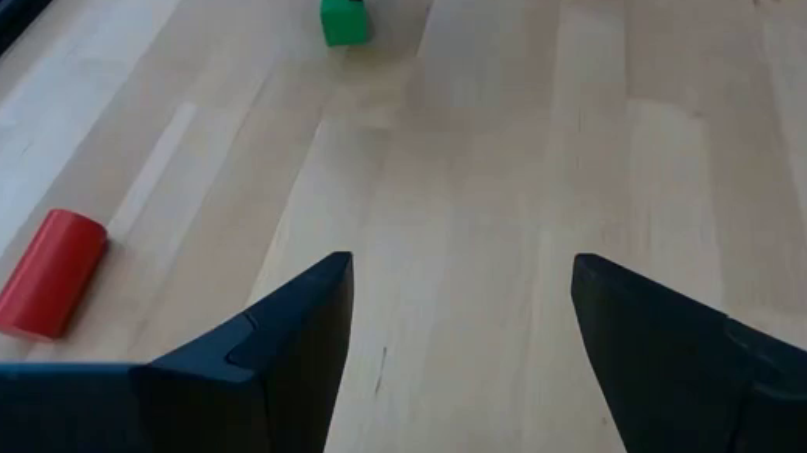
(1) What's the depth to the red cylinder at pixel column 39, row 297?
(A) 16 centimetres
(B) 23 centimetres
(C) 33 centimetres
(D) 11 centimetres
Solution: (B)
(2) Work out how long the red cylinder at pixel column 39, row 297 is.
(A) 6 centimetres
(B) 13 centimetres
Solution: (A)
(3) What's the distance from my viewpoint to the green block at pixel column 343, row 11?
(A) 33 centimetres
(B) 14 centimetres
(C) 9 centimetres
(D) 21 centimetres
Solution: (A)
